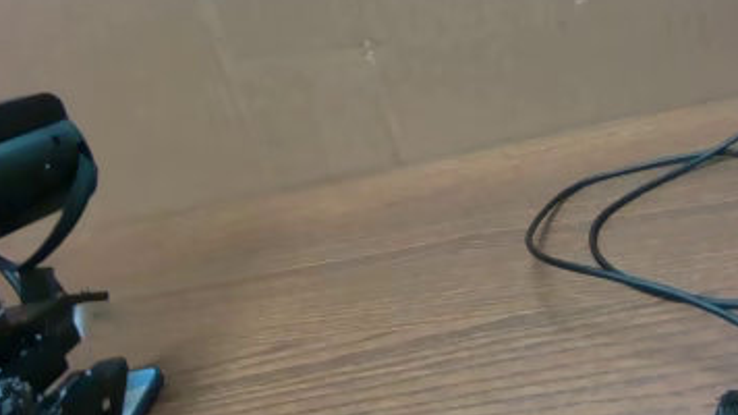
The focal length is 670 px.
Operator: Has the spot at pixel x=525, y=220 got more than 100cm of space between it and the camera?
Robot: no
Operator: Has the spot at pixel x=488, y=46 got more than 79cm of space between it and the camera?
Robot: no
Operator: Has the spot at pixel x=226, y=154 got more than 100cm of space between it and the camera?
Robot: no
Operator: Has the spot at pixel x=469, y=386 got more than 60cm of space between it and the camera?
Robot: no
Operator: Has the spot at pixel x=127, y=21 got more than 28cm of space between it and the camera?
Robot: yes
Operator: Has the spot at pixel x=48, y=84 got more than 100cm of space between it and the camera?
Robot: no
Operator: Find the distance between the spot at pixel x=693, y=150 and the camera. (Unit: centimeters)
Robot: 50.2cm
